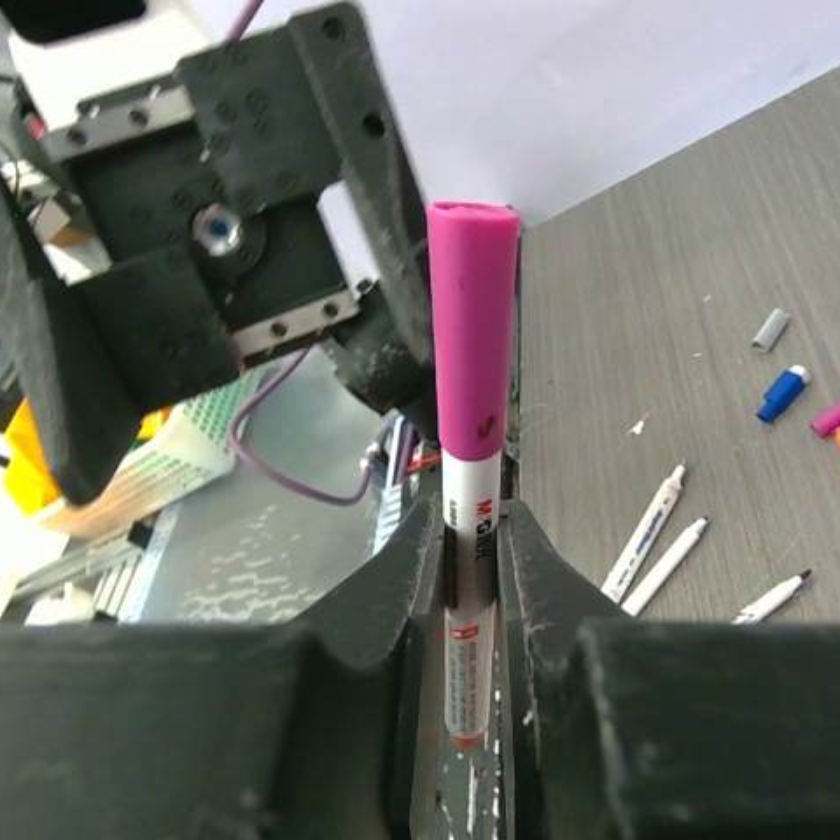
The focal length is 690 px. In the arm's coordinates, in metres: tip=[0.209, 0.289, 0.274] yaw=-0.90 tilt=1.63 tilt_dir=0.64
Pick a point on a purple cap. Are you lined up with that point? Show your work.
Purple cap: pixel (475, 237)
Where the gripper would land if lowered straight down: (772, 806)
Error right in the image ≈ 0.038 m (measured parallel to the ground, though from here the point appears left of the landing spot)
Error up in the image ≈ -0.011 m (measured parallel to the ground, though from here the point appears above the landing spot)
Image right, in the arm's axes = (cos(yaw), sin(yaw)) = (cos(-0.90), sin(-0.90)) = (0.622, -0.783)
Image up, in the arm's axes = (-sin(yaw), cos(yaw)) = (0.783, 0.622)
Move = error right * image right + error up * image up = 0.038 * (0.622, -0.783) + (-0.011) * (0.783, 0.622) = (0.015, -0.037) m
Target = tip + move = (0.209, 0.289) + (0.015, -0.037) = (0.224, 0.252) m
Length of the move = sqrt(0.015^2 + (-0.037)^2) = 0.040 m
Lined up (within 0.02 m)? 0.040 >= 0.02, so no
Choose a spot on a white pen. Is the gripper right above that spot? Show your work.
White pen: pixel (692, 534)
Where the gripper would land if lowered straight down: (772, 806)
Error right in the image ≈ -0.006 m
Error up in the image ≈ 0.147 m
Image right, in the arm's axes = (cos(yaw), sin(yaw)) = (cos(-0.90), sin(-0.90)) = (0.622, -0.783)
Image up, in the arm's axes = (-sin(yaw), cos(yaw)) = (0.783, 0.622)
Move = error right * image right + error up * image up = -0.006 * (0.622, -0.783) + 0.147 * (0.783, 0.622) = (0.111, 0.096) m
Target = tip + move = (0.209, 0.289) + (0.111, 0.096) = (0.320, 0.385) m
Length of the move = sqrt(0.111^2 + 0.096^2) = 0.147 m
Lined up (within 0.02 m)? 0.147 >= 0.02, so no
